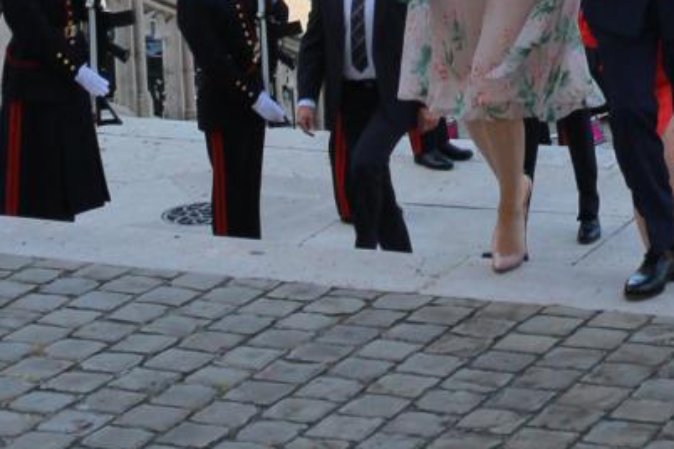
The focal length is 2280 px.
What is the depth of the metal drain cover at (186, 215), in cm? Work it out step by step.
Opposite edges: (161, 216), (211, 213)
Physical span ≈ 24.4 cm
Apparent span = √((211 - 161)² + (216 - 213)²) = 50 px
Depth = focal length × physical span / apparent span = 2280 × 24.4 / 50 = 1112.6 cm
